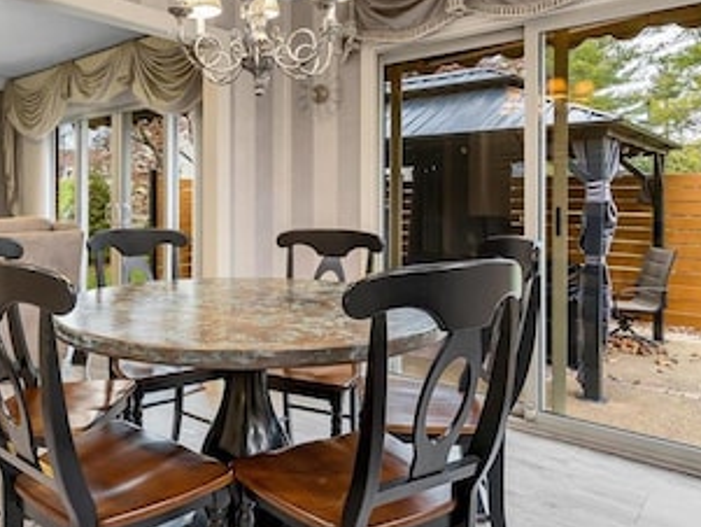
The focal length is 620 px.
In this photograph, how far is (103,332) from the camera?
1.30 m

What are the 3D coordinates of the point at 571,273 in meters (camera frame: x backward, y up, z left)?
(-3.32, -0.04, -1.03)

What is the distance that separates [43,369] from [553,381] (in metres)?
2.78

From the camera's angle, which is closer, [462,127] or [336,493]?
[336,493]

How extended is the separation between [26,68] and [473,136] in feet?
14.7

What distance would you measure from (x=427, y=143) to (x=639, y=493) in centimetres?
199

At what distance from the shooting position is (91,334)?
127 cm

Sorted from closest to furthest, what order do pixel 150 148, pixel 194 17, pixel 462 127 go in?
pixel 194 17
pixel 462 127
pixel 150 148

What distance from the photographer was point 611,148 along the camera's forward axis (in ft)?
10.4

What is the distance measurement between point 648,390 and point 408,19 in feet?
7.07

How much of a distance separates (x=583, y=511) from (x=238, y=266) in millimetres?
2110

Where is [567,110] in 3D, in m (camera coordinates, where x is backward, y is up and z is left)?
(-3.23, 0.74, -1.00)

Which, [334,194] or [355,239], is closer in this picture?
[355,239]

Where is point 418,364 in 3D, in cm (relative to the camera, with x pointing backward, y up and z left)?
(-391, -60, -36)

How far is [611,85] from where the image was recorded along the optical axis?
3.13 metres

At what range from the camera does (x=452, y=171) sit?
3.66 meters

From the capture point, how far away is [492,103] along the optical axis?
11.5 feet

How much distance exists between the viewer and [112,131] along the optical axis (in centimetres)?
535

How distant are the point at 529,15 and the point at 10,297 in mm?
2753

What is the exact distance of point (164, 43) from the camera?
171 inches

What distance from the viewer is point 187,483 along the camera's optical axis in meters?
1.28

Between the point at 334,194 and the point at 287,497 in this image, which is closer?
the point at 287,497

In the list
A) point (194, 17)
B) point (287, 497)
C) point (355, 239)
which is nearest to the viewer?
point (287, 497)
